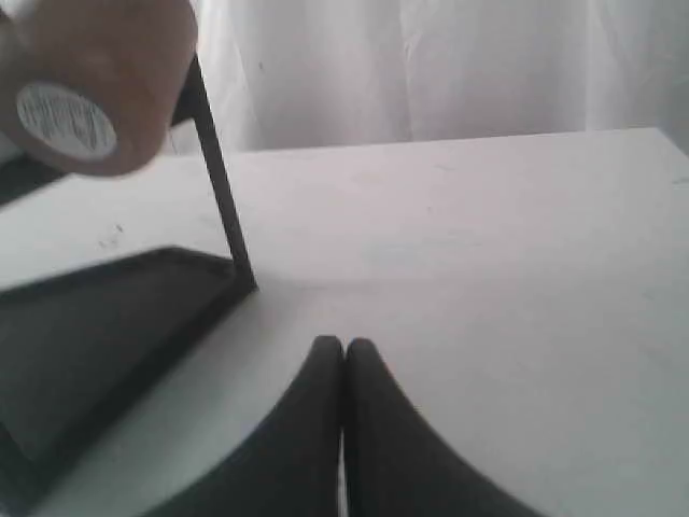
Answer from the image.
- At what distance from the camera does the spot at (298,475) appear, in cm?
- Somewhere near 6.7 centimeters.
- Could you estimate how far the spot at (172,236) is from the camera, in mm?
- Approximately 589 millimeters.
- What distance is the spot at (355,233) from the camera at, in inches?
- About 21.1 inches.
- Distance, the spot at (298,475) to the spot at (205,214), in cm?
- Somewhere around 58.0 centimeters.
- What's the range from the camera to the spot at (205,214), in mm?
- It's roughly 622 millimeters from the lens.
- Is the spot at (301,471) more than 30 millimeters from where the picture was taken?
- Yes.
